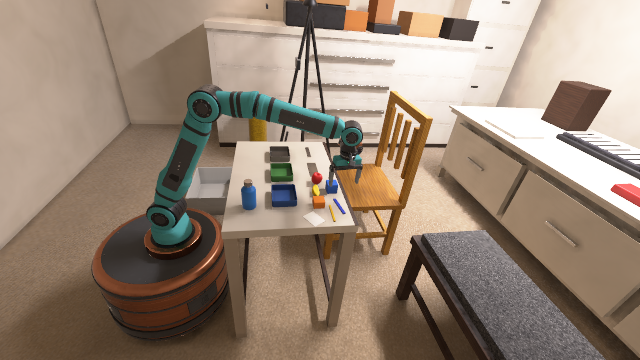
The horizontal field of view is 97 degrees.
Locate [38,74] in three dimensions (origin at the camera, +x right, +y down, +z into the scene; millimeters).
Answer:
(-2147, -805, 2163)

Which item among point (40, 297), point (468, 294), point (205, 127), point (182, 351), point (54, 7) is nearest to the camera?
point (205, 127)

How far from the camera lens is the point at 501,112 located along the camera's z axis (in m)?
2.754

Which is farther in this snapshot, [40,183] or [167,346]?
[40,183]

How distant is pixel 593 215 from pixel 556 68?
8.171ft

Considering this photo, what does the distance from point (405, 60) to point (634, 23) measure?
1.981 m

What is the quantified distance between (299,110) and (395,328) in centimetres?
133.9

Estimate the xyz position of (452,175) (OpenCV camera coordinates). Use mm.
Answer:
(1360, -46, 2911)

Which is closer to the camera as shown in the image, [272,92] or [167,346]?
[167,346]

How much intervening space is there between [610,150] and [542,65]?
76.00 inches

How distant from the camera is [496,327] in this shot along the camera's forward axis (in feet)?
3.595

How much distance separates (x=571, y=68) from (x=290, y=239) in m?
3.528

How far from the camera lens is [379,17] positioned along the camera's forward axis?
295.0 centimetres

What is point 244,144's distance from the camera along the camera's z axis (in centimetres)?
171.1

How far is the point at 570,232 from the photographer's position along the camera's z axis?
1.735 meters

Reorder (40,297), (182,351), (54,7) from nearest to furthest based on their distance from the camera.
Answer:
(182,351)
(40,297)
(54,7)

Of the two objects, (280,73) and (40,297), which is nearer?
(40,297)

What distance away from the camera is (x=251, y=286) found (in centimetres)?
176.2

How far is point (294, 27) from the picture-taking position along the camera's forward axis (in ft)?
9.049

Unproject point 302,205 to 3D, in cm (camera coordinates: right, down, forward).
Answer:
(-7.8, 11.3, 126.0)

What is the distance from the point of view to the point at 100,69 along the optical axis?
2983 millimetres

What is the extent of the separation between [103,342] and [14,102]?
1.770 meters

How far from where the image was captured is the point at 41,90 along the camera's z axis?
2190mm
